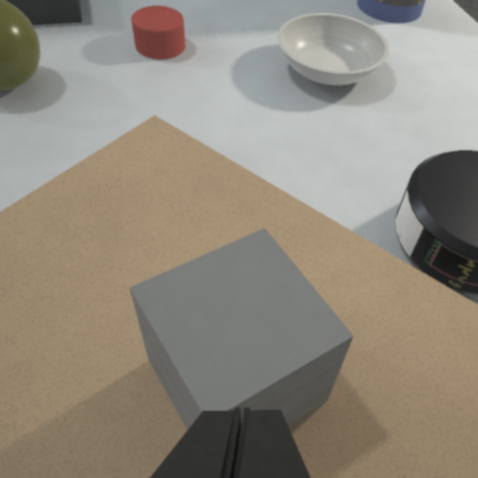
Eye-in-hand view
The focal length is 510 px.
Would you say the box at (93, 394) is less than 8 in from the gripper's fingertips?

yes

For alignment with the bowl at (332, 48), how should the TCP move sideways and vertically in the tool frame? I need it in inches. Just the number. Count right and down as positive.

1.9, -5.3

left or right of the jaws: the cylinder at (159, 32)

left

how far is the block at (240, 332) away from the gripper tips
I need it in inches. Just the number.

2.0

